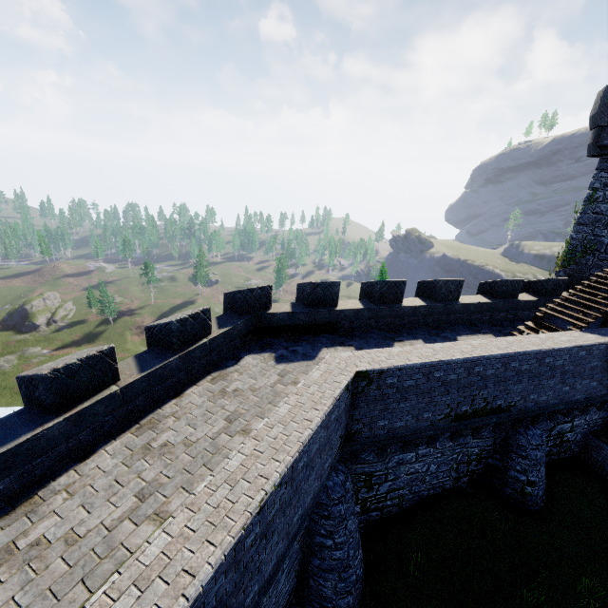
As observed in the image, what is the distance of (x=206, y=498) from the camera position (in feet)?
14.8

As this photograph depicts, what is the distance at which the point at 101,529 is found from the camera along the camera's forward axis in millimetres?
4945

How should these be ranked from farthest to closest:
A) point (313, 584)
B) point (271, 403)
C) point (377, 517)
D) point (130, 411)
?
point (377, 517) > point (313, 584) > point (271, 403) > point (130, 411)

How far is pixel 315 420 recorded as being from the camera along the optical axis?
243 inches

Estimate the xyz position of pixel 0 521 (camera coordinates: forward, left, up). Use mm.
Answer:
(4977, 4969, -3554)

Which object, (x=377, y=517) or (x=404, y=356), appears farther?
(x=377, y=517)

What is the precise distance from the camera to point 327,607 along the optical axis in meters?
9.41

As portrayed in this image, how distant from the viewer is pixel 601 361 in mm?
11250

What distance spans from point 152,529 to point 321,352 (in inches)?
268

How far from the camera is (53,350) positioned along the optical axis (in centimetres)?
5906

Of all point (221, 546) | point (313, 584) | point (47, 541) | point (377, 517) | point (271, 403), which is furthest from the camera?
point (377, 517)

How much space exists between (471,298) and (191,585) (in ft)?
47.9

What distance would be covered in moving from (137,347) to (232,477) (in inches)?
2812

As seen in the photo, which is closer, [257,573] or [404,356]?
[257,573]

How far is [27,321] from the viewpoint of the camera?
64000 mm

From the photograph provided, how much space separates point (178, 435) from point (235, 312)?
15.6 feet

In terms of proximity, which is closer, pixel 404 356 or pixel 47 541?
pixel 47 541

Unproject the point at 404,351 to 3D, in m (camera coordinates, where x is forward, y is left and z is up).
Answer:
(9.09, -3.00, -1.43)

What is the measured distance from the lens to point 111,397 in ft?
21.3

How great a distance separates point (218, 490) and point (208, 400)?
142 inches

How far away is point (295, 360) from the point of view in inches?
399

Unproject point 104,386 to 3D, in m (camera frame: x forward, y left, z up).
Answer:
(6.56, 4.30, -1.77)

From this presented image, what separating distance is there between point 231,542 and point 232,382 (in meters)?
5.01
